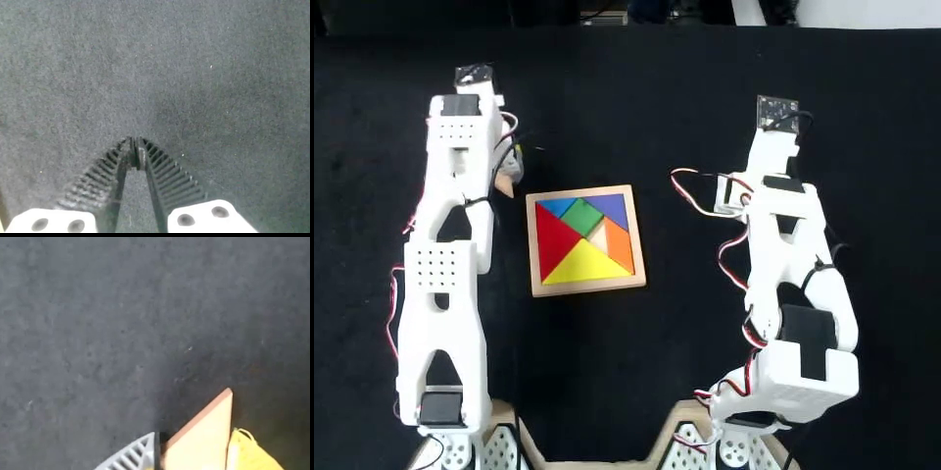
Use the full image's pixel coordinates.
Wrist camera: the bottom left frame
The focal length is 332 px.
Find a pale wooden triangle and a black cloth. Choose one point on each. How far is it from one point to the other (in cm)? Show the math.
Pale wooden triangle: pixel (200, 454), depth ≈ 11.7 cm
Black cloth: pixel (66, 309), depth ≈ 10.0 cm
Offset in the image plane ≈ 6.2 cm
Depth offset = 11.7 - 10.0 = 1.7 cm
Straight-line distance = √(offset in the image plane² + depth offset²) = √(6.2² + 1.7²) = 6.4 cm
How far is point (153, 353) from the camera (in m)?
0.10
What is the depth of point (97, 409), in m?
0.11
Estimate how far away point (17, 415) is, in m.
0.11
